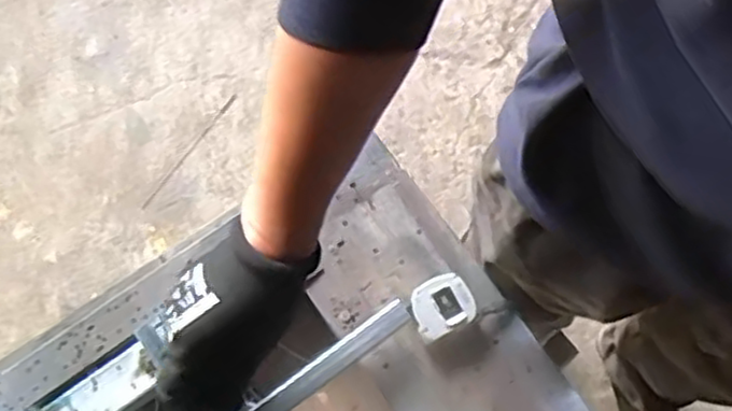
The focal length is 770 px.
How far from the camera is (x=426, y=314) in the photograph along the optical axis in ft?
2.28

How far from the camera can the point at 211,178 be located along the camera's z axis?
59.54 inches

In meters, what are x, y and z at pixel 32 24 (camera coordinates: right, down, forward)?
(-0.712, -0.388, 1.638)

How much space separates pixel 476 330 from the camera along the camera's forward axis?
719 millimetres

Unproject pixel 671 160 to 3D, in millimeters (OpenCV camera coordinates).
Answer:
(169, -25, 424)

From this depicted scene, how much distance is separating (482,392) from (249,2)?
1.18m

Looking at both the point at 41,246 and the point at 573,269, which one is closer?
the point at 573,269

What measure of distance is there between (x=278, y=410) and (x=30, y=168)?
1093 mm

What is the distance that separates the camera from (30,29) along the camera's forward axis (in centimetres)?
163.6

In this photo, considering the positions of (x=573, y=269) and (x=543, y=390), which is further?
(x=543, y=390)

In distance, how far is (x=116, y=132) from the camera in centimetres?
153.5

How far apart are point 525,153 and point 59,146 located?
4.033 feet

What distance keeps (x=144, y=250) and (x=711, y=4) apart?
1313 millimetres

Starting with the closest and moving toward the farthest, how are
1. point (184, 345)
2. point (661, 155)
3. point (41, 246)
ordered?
point (661, 155)
point (184, 345)
point (41, 246)

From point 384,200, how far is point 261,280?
0.888ft

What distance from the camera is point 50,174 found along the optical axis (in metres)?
1.51

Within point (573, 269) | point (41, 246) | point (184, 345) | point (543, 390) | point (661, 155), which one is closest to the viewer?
point (661, 155)

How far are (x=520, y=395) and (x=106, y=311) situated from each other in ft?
1.26

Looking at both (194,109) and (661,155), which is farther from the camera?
(194,109)

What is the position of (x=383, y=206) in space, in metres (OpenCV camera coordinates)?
(0.018, 0.001, 0.769)

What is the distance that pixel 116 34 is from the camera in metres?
1.62

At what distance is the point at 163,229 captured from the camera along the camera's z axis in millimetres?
1480

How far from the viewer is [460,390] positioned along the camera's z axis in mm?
685
